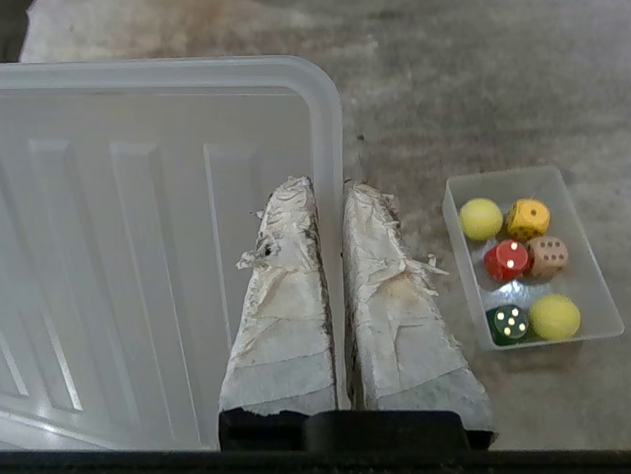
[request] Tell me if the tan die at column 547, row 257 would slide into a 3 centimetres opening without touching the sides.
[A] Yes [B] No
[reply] [B] No
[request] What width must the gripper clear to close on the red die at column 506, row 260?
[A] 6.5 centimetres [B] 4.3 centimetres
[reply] [A] 6.5 centimetres
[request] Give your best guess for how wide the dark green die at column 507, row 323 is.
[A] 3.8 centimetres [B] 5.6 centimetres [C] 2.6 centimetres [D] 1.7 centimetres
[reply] [B] 5.6 centimetres
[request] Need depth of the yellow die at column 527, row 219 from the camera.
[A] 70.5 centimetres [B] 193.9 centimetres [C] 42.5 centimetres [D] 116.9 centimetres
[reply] [A] 70.5 centimetres
